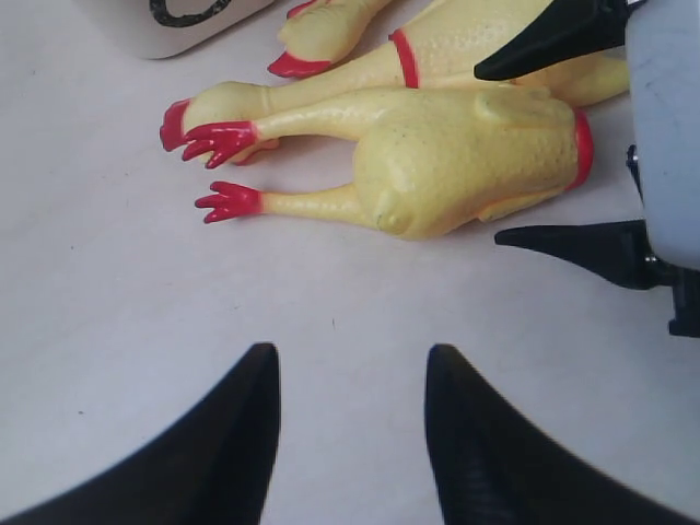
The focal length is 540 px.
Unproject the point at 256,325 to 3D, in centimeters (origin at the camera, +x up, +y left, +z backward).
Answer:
(-5.4, 5.7, -33.5)

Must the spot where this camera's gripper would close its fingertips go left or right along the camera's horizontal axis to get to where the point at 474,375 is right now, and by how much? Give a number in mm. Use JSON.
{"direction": "right", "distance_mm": 22}

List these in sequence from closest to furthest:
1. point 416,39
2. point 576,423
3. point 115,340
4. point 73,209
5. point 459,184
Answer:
point 459,184 < point 576,423 < point 416,39 < point 115,340 < point 73,209

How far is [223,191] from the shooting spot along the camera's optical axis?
1.094ft

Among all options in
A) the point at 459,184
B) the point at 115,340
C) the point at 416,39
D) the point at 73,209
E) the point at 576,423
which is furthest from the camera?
the point at 73,209

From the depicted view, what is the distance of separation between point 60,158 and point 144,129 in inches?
2.52

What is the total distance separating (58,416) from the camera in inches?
13.13

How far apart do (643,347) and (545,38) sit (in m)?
0.18

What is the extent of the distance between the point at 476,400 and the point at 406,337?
233 mm

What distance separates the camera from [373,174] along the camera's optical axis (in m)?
0.28

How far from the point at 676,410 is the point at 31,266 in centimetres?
40.4

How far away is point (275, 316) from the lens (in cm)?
33.5

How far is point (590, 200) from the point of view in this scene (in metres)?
0.33

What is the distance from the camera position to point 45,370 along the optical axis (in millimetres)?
344

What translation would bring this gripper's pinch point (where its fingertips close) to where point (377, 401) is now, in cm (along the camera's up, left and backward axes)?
(-6.3, -1.5, -19.2)

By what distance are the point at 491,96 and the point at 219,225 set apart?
19.0 cm

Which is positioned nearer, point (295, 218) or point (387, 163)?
point (387, 163)

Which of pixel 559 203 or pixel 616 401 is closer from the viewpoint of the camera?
pixel 616 401

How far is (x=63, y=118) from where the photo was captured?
1.318 ft

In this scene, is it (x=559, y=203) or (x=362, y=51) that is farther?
(x=362, y=51)

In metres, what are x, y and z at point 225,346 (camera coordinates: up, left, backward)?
(-0.067, 0.076, -0.333)

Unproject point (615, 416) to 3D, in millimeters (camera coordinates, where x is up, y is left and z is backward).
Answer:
(-96, -144, -294)

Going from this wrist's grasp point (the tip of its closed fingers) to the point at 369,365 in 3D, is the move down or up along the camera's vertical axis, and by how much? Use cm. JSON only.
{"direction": "down", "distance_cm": 4.4}

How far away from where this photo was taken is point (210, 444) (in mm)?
77

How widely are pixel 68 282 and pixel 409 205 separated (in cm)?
24.0

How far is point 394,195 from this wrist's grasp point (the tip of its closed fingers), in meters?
0.16

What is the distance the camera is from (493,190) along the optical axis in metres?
0.28
